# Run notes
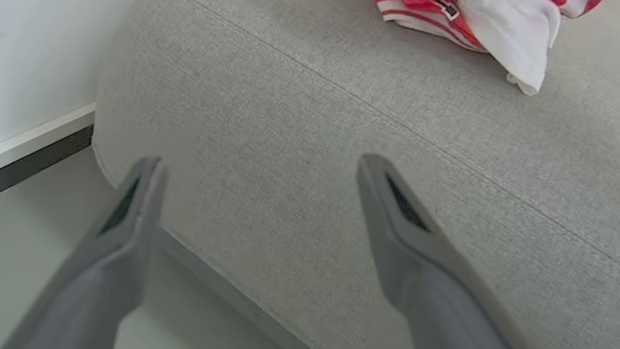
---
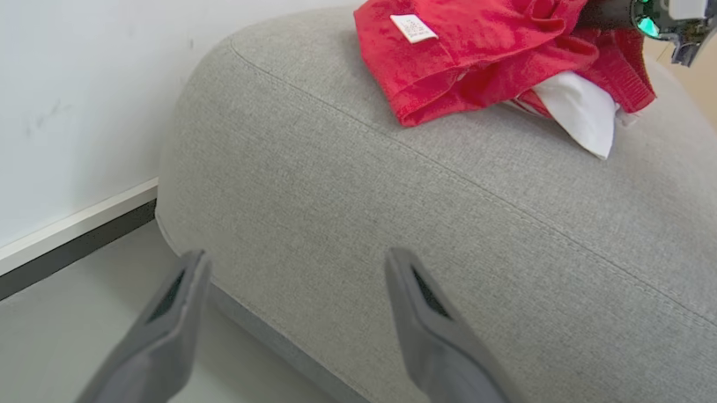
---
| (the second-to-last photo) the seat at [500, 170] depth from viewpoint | 335 millimeters. |
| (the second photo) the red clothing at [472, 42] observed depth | 326 millimeters. |
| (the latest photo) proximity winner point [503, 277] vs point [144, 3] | Point [503, 277]. |
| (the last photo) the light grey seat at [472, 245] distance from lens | 314 millimeters. |
